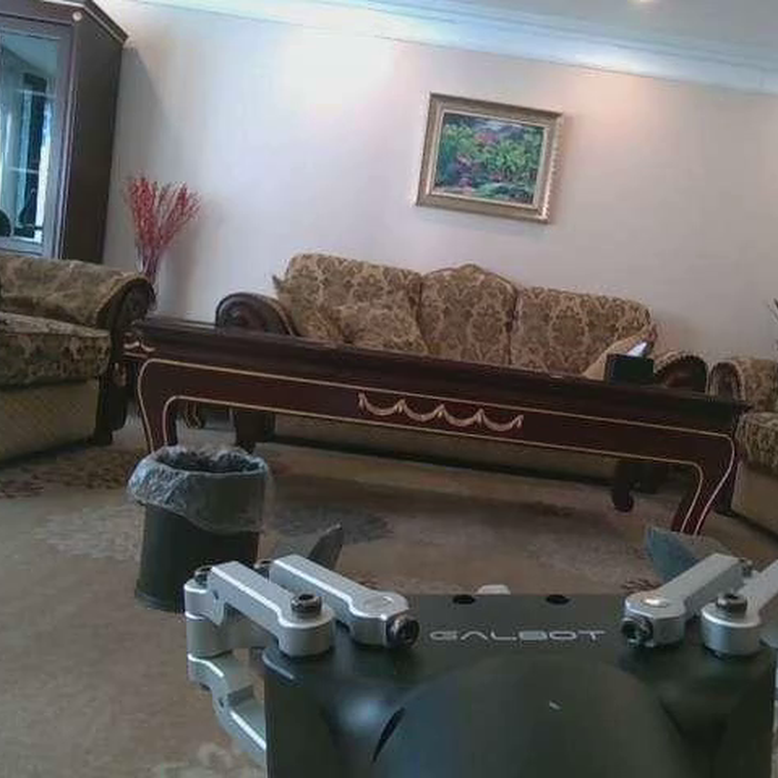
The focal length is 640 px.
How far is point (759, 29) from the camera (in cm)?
354.4
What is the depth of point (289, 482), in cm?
229.9
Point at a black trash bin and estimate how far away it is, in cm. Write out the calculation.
Location: (203, 495)
Opposite edges: (144, 527), (259, 533)
Span in the image = sqrt((259 - 144)^2 + (533 - 527)^2) = 115 px
Real span ≈ 20.8 cm
Distance from the camera = focal length * real span / span in the image = 640 * 20.8 / 115 = 115.8 cm
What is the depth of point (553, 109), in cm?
379.7
